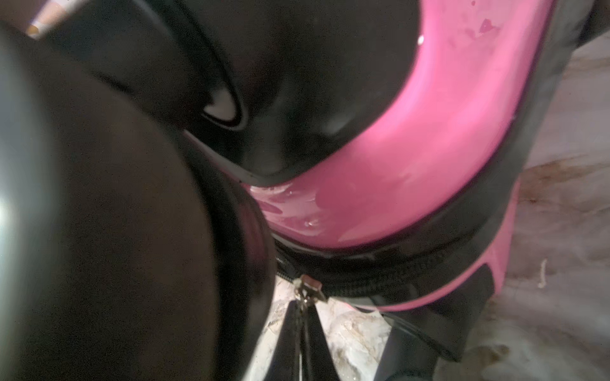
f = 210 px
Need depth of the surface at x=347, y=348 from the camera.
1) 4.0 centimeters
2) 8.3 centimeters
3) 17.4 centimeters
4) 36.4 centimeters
3)
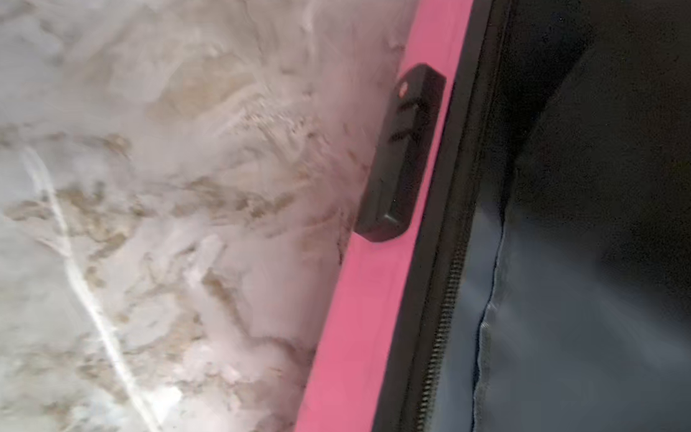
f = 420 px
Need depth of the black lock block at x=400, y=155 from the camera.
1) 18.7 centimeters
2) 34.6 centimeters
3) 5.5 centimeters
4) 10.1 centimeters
1)
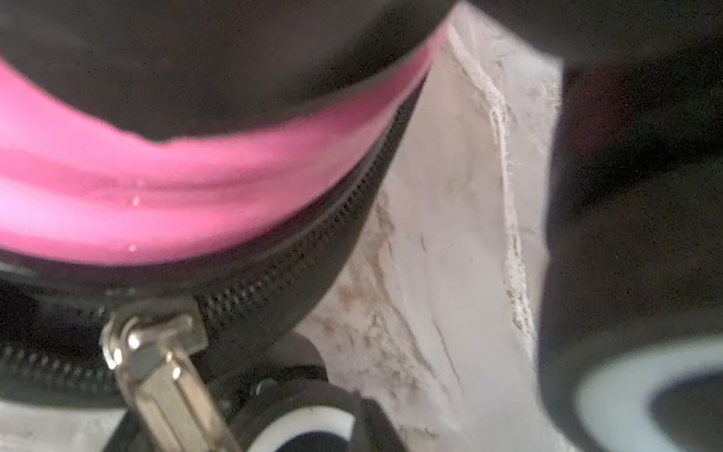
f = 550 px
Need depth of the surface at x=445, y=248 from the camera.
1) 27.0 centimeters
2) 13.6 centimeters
1)
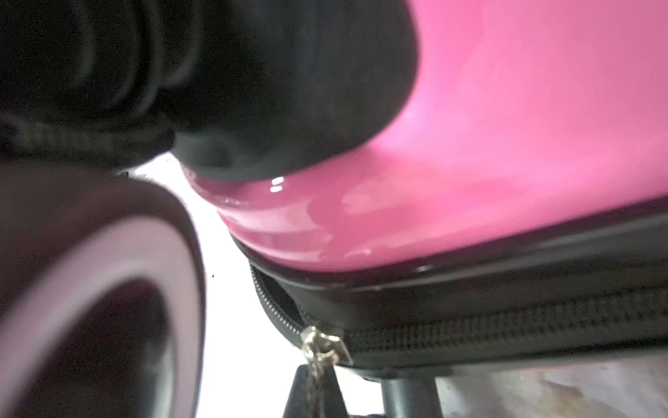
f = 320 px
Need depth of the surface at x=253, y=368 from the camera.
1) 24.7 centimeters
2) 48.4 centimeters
1)
